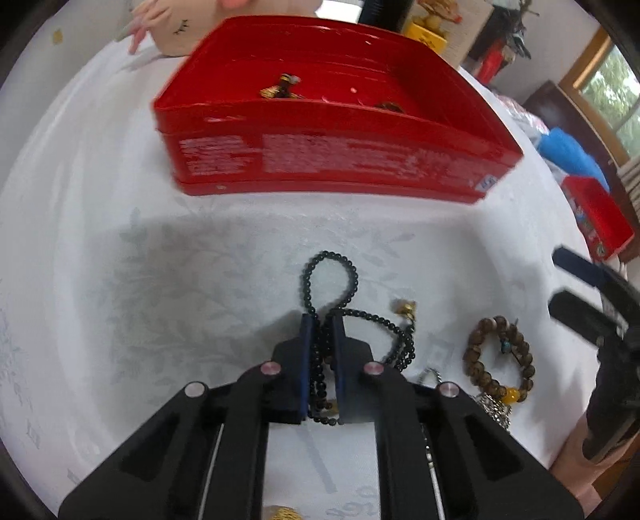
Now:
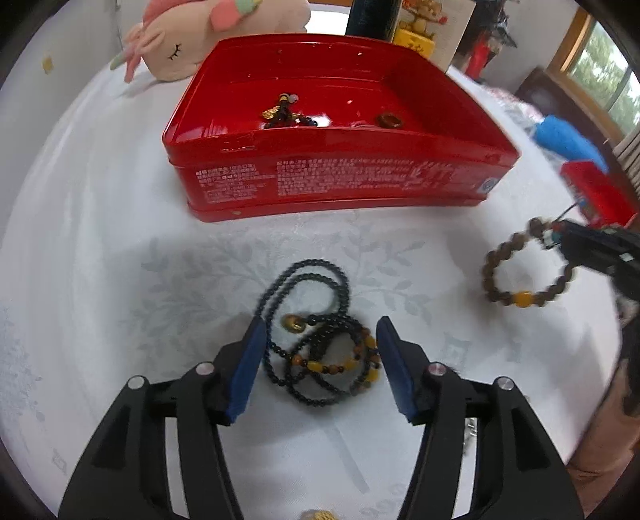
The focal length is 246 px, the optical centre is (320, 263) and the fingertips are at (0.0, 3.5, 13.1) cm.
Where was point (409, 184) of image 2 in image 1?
[404, 172]
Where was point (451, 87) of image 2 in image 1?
[458, 80]
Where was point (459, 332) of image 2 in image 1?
[444, 333]
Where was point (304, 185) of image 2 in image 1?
[293, 162]
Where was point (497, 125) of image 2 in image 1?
[501, 121]
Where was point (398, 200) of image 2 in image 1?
[392, 188]
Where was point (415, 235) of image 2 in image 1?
[406, 226]
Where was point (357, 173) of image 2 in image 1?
[350, 155]
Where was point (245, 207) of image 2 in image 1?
[231, 182]
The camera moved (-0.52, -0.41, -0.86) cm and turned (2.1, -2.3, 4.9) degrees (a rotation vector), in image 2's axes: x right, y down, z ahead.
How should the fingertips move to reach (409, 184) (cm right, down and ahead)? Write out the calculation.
Same point in image 1: (404, 172)
Lens distortion: too large to triangulate
Depth ≈ 15.1 cm
Right of the camera ≈ 5.9 cm
Down from the camera ≈ -5.3 cm
Offset = (right, down, depth) − fingertips = (5.9, -5.3, 15.1) − (0.0, 3.5, 13.1) = (5.9, -8.8, 2.0) cm
Between the fingers? no
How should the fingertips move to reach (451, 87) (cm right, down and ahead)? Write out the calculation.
Same point in image 1: (458, 80)
Lens distortion: too large to triangulate
Depth ≈ 18.4 cm
Right of the camera ≈ 14.0 cm
Down from the camera ≈ -18.8 cm
Offset = (right, down, depth) − fingertips = (14.0, -18.8, 18.4) − (0.0, 3.5, 13.1) = (14.0, -22.3, 5.3) cm
Between the fingers? no
